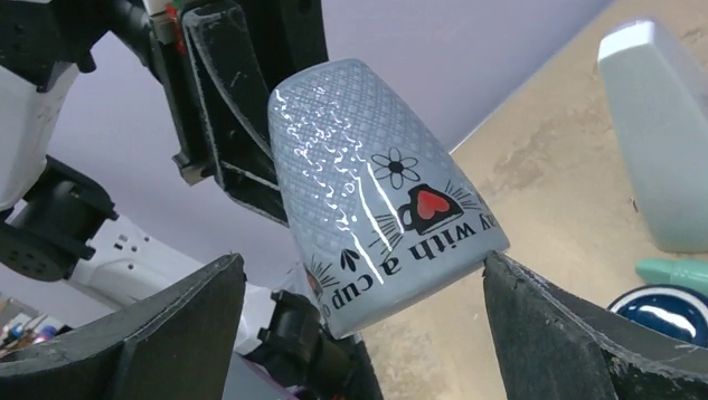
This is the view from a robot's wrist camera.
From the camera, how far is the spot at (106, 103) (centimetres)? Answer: 68.1 cm
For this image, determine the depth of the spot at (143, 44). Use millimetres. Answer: 247 mm
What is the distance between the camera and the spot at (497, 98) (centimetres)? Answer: 80.6 cm
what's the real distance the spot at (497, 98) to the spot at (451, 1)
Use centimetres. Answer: 17.9 cm
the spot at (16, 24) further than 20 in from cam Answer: nope
